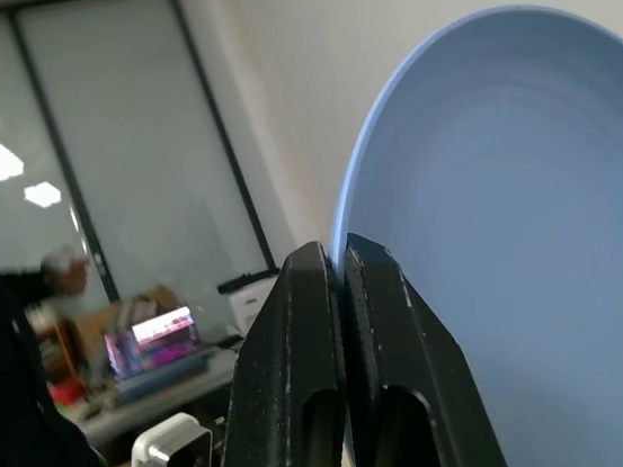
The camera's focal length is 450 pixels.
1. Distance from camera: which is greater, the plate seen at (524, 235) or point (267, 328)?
the plate seen at (524, 235)
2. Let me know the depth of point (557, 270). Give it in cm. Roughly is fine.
15 centimeters
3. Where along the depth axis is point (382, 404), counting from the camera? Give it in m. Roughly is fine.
0.06 meters
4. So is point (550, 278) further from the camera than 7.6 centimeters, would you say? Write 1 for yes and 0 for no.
1
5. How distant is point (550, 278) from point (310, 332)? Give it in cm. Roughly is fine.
11 centimeters
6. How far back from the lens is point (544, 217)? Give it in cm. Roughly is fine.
15 centimeters
